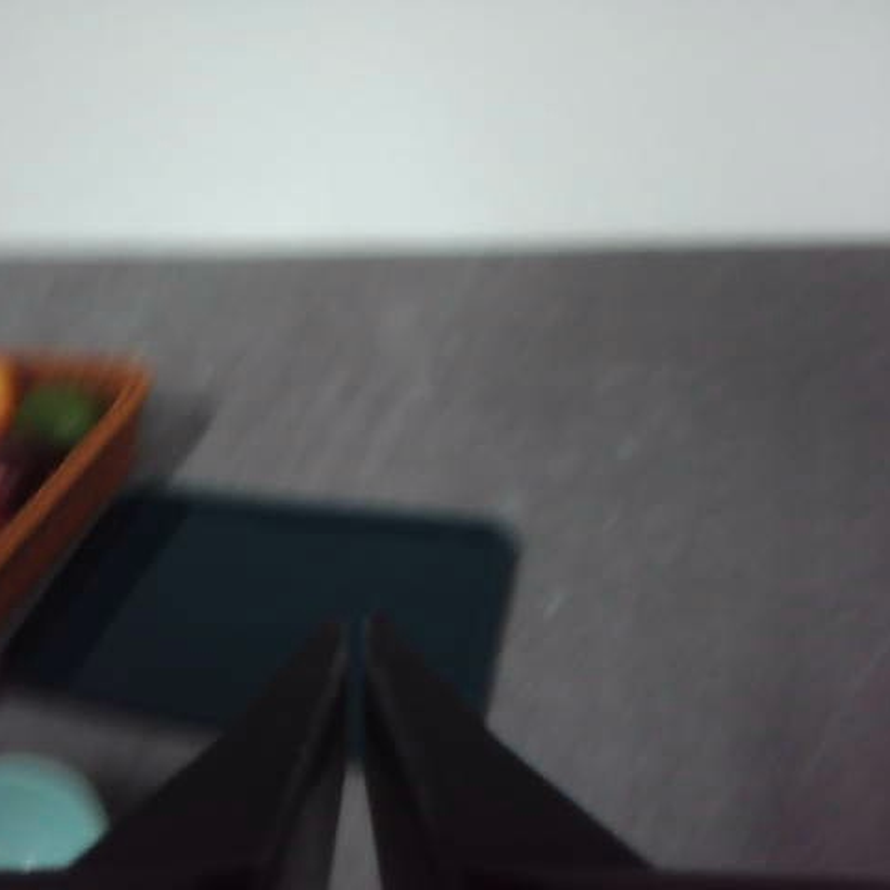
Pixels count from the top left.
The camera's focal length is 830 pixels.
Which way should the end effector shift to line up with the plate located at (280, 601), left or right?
left
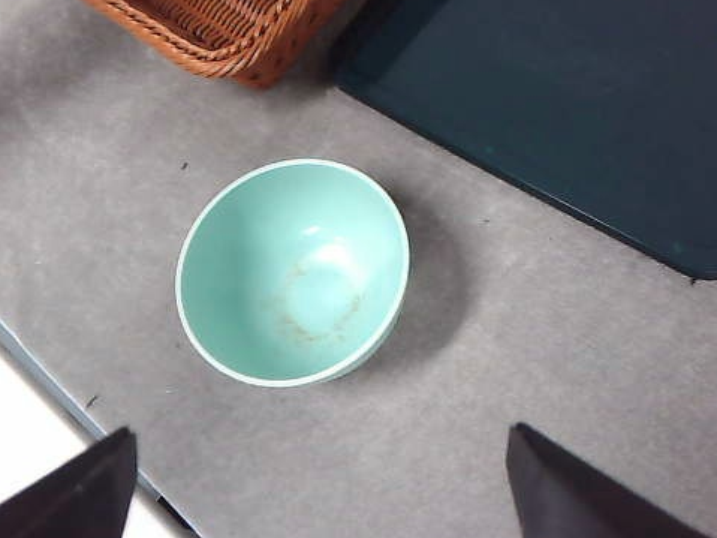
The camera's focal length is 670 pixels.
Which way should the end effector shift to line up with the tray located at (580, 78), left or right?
right
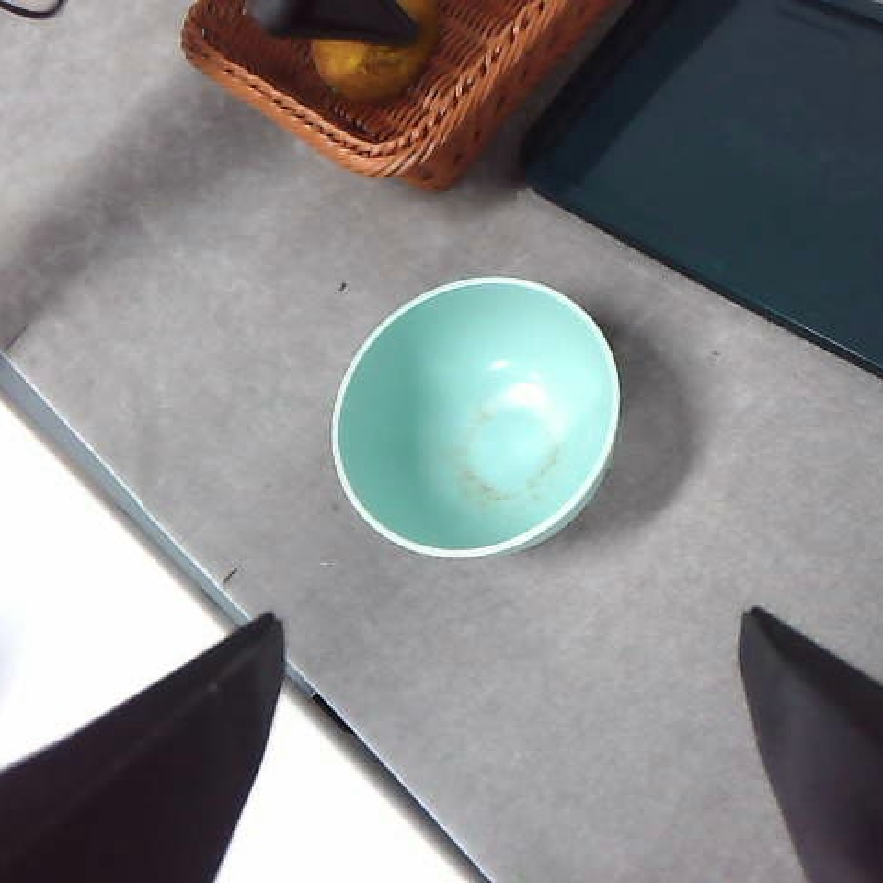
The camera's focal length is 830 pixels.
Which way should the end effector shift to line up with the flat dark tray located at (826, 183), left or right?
right
